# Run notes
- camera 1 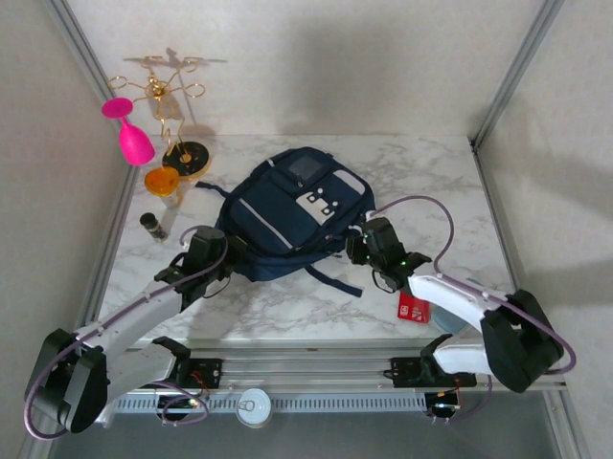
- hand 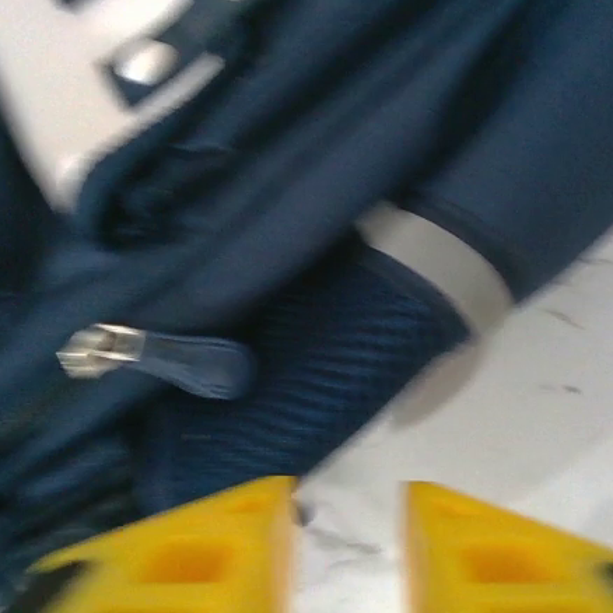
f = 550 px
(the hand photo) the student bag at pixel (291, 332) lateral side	Left.
